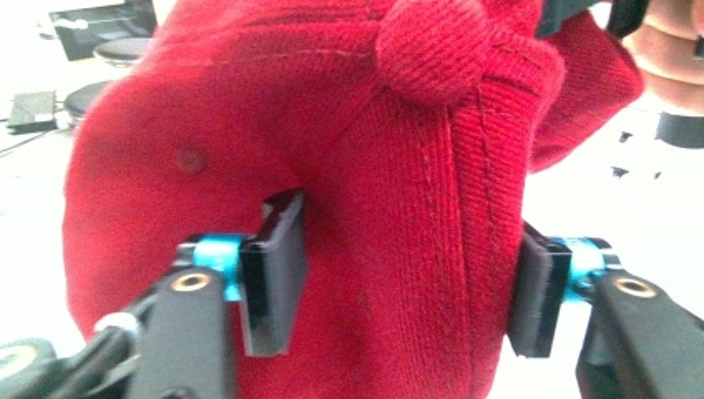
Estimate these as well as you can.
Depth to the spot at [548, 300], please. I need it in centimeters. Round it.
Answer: 7cm.
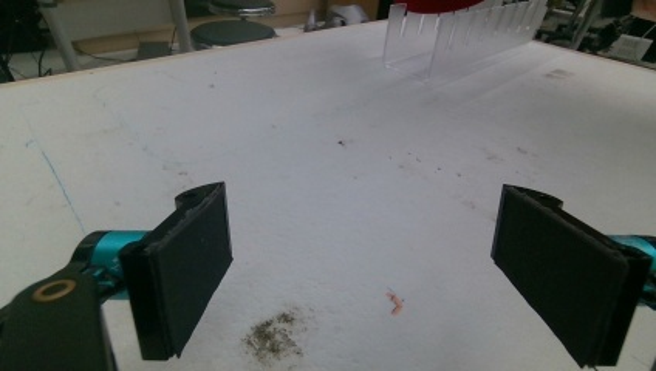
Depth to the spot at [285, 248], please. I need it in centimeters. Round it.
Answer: 18cm.
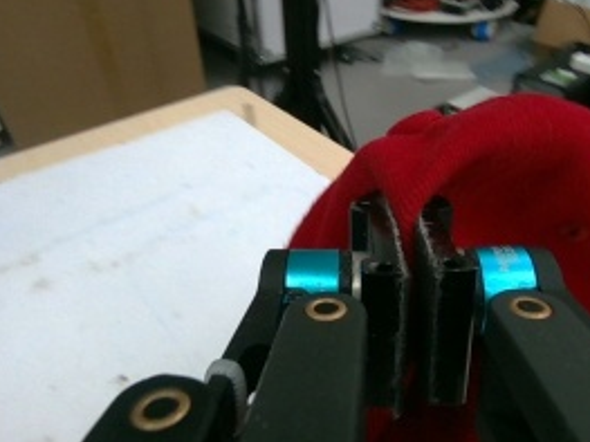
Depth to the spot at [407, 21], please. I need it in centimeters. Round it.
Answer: 279cm.
